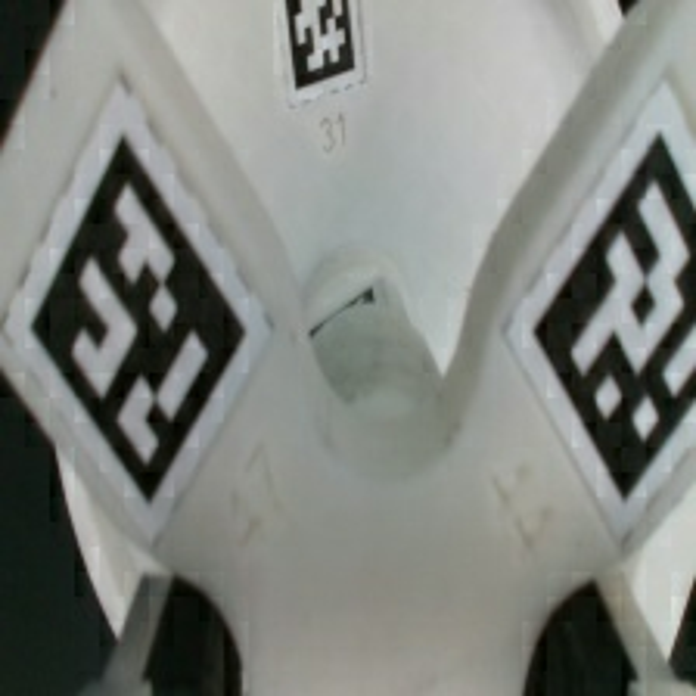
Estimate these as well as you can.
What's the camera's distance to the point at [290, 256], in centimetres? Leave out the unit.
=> 16.9
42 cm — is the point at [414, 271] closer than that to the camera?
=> Yes.
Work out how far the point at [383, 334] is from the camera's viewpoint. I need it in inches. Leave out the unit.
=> 4.2
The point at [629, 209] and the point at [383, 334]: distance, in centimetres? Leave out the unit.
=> 5.6
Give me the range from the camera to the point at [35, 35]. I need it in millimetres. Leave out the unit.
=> 156
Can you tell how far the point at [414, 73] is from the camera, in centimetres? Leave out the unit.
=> 16.0
